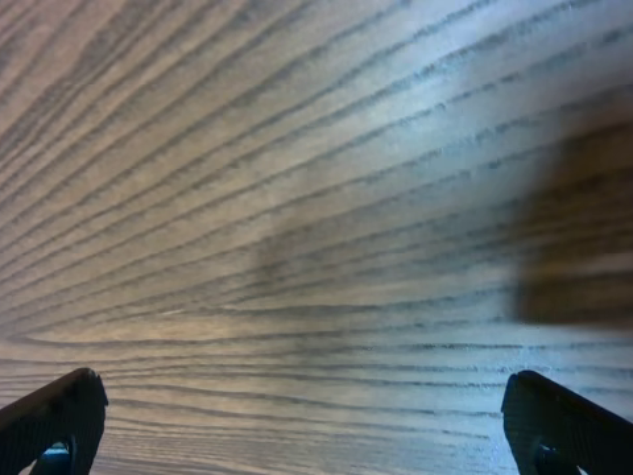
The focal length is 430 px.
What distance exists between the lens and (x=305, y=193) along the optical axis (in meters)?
0.127

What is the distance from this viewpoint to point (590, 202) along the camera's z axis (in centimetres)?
9.9

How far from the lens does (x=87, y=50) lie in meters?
0.146

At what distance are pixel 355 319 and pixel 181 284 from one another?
69 millimetres

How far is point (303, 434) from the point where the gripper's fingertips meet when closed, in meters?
0.072

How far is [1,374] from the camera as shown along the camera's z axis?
241 mm

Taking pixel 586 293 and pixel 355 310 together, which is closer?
pixel 586 293

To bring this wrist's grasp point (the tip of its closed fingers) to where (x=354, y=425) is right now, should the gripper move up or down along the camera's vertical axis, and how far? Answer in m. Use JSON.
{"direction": "down", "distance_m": 0.029}

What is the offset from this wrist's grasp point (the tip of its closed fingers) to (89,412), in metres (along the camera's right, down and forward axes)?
(-0.044, 0.002, -0.008)

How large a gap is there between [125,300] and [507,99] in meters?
0.156

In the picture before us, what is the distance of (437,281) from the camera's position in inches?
4.69

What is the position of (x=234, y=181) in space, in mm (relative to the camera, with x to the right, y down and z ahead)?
(-27, -18, 137)

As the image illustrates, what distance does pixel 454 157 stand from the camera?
10.8cm

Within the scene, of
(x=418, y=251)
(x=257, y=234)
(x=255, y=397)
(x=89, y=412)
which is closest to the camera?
(x=89, y=412)

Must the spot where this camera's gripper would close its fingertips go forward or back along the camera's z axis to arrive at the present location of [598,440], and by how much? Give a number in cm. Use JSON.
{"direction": "back", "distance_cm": 2.7}

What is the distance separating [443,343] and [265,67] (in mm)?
94

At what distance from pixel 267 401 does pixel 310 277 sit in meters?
0.056

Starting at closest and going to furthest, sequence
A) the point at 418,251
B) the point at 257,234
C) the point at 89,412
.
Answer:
the point at 89,412, the point at 418,251, the point at 257,234

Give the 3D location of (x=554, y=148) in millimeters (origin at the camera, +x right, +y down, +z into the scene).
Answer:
(54, -20, 98)

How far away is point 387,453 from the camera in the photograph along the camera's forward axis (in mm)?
143

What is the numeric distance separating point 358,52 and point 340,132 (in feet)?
0.068

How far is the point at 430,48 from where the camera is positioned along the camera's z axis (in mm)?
103

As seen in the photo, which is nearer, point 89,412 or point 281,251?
point 89,412

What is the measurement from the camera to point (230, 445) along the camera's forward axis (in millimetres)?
175

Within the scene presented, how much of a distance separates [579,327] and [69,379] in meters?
0.117

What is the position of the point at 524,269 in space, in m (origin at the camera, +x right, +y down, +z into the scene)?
(0.052, 0.008, 0.109)

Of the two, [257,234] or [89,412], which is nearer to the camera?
[89,412]
